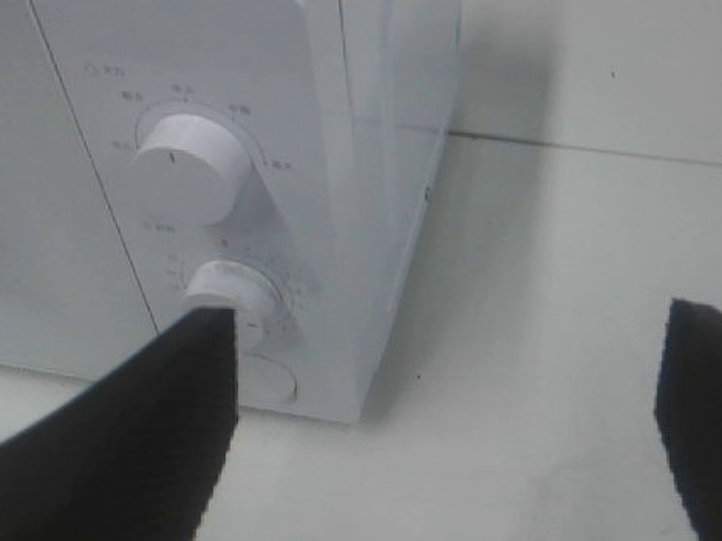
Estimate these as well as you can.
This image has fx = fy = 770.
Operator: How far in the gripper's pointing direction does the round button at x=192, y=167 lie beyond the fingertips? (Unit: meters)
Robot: 0.142 m.
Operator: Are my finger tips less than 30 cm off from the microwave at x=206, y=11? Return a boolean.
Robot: True
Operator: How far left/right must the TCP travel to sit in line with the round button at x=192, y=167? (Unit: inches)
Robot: 3.3 in to the left.
